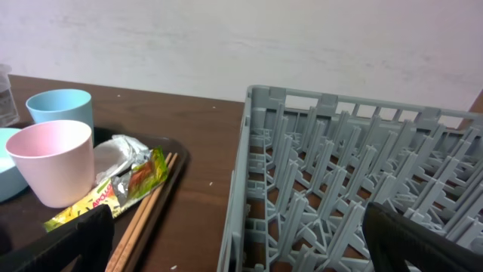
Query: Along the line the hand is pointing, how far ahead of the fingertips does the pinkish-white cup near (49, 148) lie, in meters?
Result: 0.184 m
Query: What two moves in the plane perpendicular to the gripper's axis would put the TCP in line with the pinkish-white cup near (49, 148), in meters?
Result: left by 0.229 m, down by 0.064 m
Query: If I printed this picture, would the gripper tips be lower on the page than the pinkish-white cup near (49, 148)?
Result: yes
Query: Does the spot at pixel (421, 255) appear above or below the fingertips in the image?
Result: below
